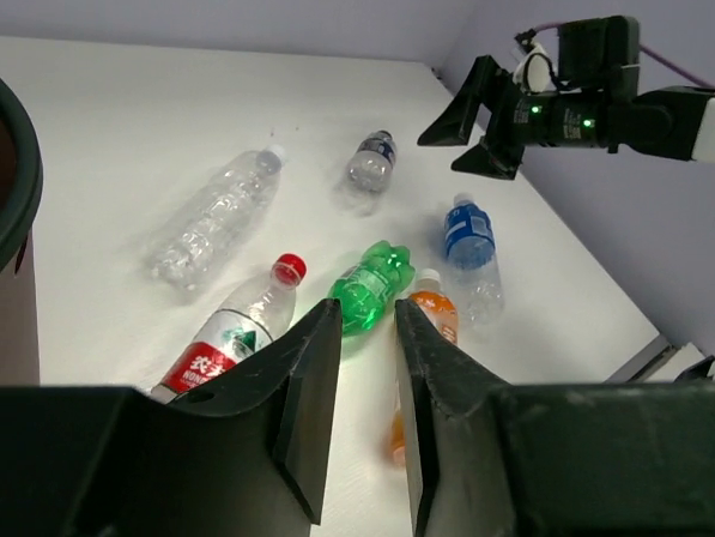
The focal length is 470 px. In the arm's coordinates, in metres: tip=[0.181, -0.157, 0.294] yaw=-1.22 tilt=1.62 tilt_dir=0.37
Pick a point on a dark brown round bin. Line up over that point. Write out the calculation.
Dark brown round bin: pixel (19, 170)
Spot straight below the gripper: (221, 517)
Offset right in the picture ≈ -0.130 m
Offset up in the picture ≈ 0.061 m
Picture right, in the arm's axes = (cos(yaw), sin(yaw)) = (cos(-1.22), sin(-1.22)) = (0.344, -0.939)
Picture up, in the arm's axes = (-sin(yaw), cos(yaw)) = (0.939, 0.344)
Move = offset right × picture right + offset up × picture up = -0.130 × (0.344, -0.939) + 0.061 × (0.939, 0.344) = (0.013, 0.143) m
New position = tip + move = (0.181, -0.157) + (0.013, 0.143) = (0.194, -0.014) m
Length of the move = √(0.013² + 0.143²) = 0.144 m
Lined up before the move (within 0.02 m)? 0.144 ≥ 0.02, so no
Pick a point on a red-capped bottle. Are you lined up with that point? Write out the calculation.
Red-capped bottle: pixel (254, 315)
Spot straight below the gripper: (221, 517)
Offset right in the picture ≈ -0.013 m, ignoring height (the point only appears right of the landing spot because of the viewpoint)
Offset up in the picture ≈ 0.140 m
Picture right, in the arm's axes = (cos(yaw), sin(yaw)) = (cos(-1.22), sin(-1.22)) = (0.344, -0.939)
Picture up, in the arm's axes = (-sin(yaw), cos(yaw)) = (0.939, 0.344)
Move = offset right × picture right + offset up × picture up = -0.013 × (0.344, -0.939) + 0.140 × (0.939, 0.344) = (0.127, 0.060) m
New position = tip + move = (0.181, -0.157) + (0.127, 0.060) = (0.308, -0.097) m
Length of the move = √(0.127² + 0.060²) = 0.140 m
Lined up (within 0.02 m)? 0.140 ≥ 0.02, so no
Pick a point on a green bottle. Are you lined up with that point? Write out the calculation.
Green bottle: pixel (365, 288)
Spot straight below the gripper: (221, 517)
Offset right in the picture ≈ 0.089 m
Offset up in the picture ≈ 0.203 m
Picture right, in the arm's axes = (cos(yaw), sin(yaw)) = (cos(-1.22), sin(-1.22)) = (0.344, -0.939)
Picture up, in the arm's axes = (-sin(yaw), cos(yaw)) = (0.939, 0.344)
Move = offset right × picture right + offset up × picture up = 0.089 × (0.344, -0.939) + 0.203 × (0.939, 0.344) = (0.221, -0.014) m
New position = tip + move = (0.181, -0.157) + (0.221, -0.014) = (0.402, -0.171) m
Length of the move = √(0.221² + (-0.014)²) = 0.221 m
Lined up (within 0.02 m)? 0.221 ≥ 0.02, so no
